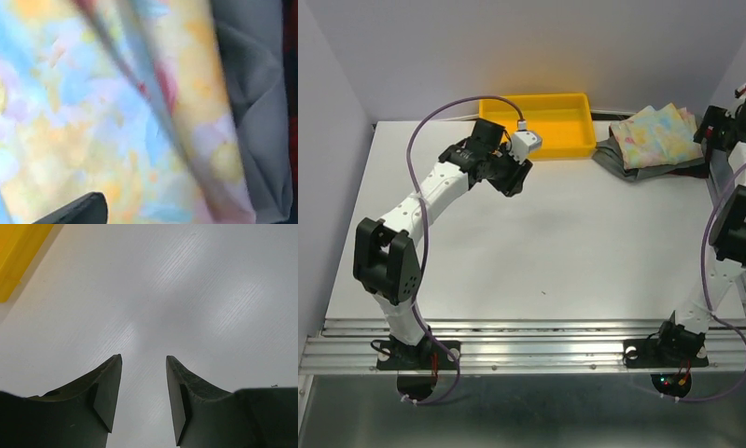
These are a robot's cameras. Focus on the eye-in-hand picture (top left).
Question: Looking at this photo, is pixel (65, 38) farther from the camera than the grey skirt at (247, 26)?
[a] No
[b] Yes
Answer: a

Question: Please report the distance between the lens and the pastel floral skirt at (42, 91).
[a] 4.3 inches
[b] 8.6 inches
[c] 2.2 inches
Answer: b

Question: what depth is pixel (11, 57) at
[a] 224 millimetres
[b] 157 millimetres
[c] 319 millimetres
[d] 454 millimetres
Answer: a

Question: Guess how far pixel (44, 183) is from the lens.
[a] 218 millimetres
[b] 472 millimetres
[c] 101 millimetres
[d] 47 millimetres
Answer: a

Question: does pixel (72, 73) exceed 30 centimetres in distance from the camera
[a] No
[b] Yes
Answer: a

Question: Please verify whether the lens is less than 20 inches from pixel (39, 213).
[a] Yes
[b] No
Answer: a

